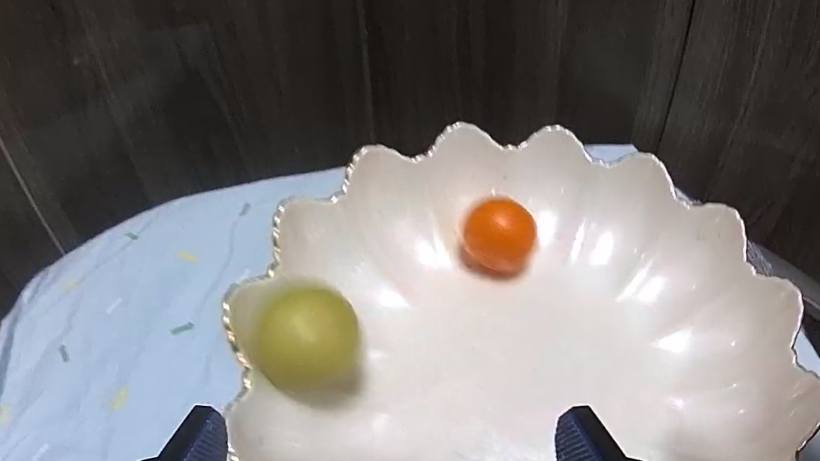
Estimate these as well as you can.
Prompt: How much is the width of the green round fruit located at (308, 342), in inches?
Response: 1.8 inches.

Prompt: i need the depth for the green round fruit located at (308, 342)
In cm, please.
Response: 19.2 centimetres.

